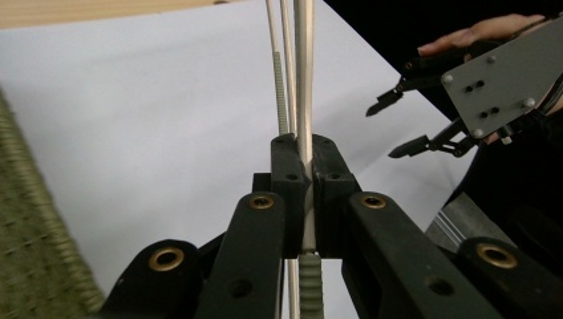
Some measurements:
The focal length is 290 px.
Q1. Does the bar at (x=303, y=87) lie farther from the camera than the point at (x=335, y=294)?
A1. No

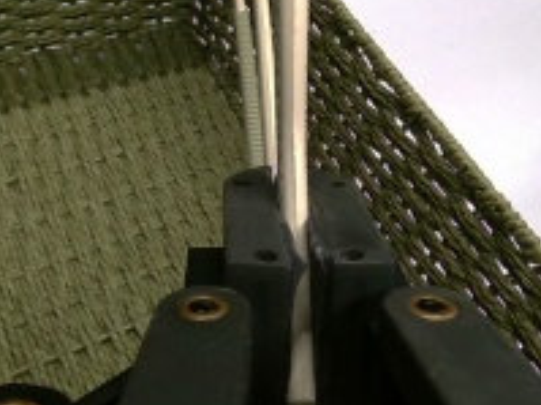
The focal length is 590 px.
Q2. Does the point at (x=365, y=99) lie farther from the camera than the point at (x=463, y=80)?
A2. No

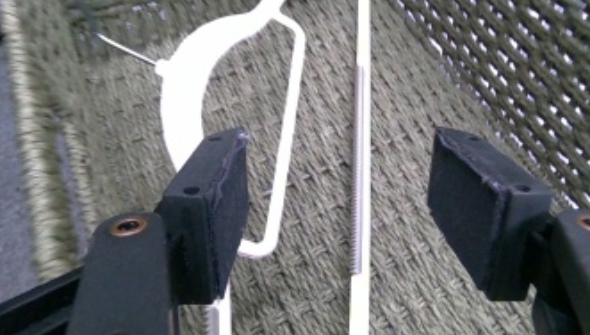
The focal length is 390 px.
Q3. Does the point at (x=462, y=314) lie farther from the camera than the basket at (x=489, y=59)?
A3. No

